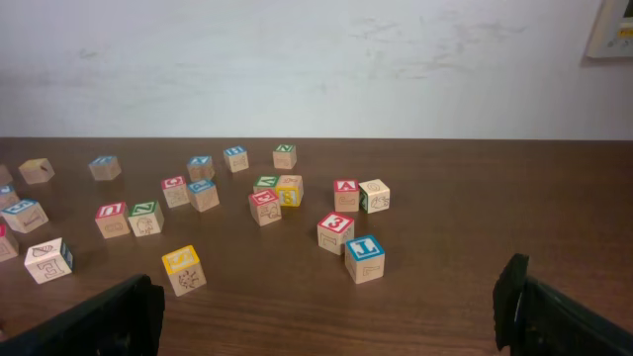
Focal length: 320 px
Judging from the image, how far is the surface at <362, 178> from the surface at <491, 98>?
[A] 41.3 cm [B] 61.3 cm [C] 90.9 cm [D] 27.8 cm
[D] 27.8 cm
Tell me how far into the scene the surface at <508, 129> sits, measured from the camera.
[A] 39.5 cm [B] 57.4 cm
[B] 57.4 cm
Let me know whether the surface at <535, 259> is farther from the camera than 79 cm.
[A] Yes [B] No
[B] No
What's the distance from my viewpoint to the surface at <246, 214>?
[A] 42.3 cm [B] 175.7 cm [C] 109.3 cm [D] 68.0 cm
[A] 42.3 cm
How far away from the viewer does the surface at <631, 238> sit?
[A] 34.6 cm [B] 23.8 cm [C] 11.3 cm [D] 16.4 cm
[A] 34.6 cm
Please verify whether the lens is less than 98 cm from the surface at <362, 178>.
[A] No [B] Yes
[B] Yes
